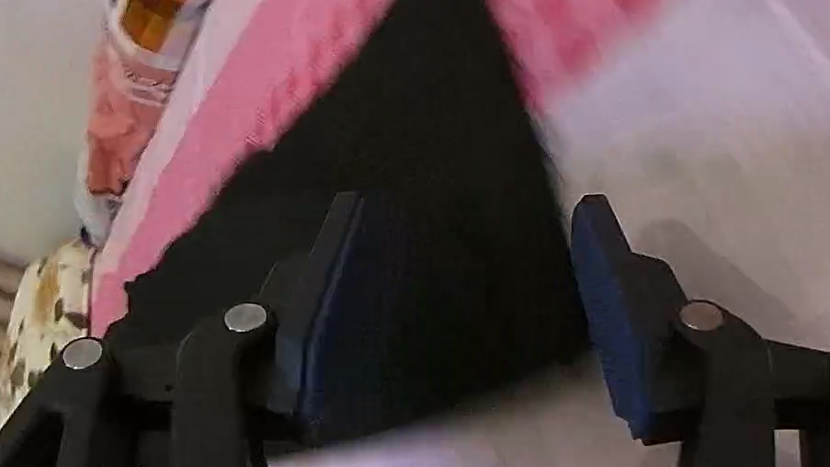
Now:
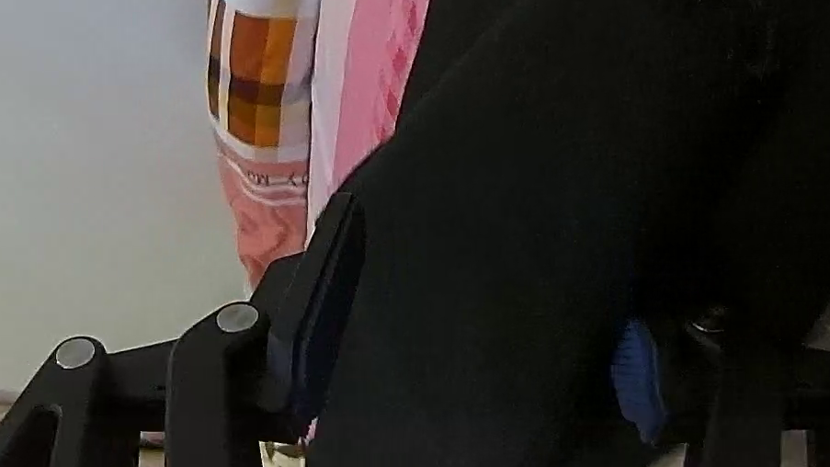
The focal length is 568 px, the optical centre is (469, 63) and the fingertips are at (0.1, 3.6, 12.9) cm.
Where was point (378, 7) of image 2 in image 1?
[286, 24]
